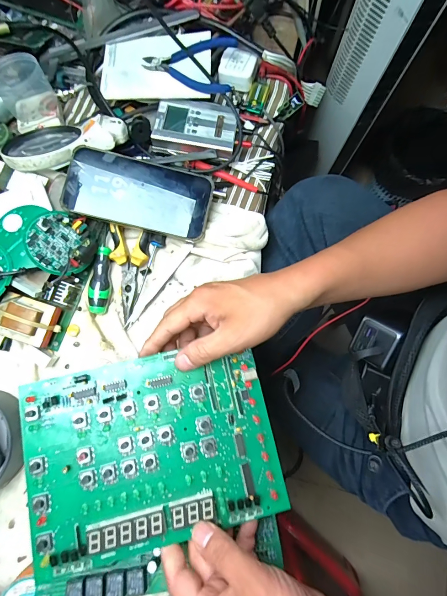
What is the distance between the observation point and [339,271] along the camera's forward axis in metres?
0.30

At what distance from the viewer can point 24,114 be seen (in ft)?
1.37

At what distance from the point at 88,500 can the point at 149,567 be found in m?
0.09

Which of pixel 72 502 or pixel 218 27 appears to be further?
pixel 218 27

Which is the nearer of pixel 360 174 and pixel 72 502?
pixel 72 502

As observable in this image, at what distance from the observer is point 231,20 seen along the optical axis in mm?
414

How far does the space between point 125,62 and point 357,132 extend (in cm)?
53.5

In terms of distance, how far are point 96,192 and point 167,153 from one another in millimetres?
115

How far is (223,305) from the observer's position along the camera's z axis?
0.919ft

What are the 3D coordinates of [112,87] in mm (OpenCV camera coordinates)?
(-141, -265, 404)

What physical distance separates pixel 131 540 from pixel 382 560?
950 millimetres

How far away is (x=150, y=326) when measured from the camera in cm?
38.1

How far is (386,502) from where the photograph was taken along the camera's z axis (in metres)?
0.42

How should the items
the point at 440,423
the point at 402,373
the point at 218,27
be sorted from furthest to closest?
1. the point at 218,27
2. the point at 402,373
3. the point at 440,423

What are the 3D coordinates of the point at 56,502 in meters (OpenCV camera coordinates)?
(-0.143, 0.175, 0.274)

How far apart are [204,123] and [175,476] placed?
0.40 meters

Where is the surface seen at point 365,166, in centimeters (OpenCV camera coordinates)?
(43.9, -40.7, 99.0)

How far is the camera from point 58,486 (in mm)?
276

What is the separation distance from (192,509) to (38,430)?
153 millimetres

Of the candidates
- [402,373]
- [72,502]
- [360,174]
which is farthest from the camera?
[360,174]

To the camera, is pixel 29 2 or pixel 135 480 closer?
pixel 135 480

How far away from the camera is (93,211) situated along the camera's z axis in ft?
1.18

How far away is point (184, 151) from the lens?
40.7cm
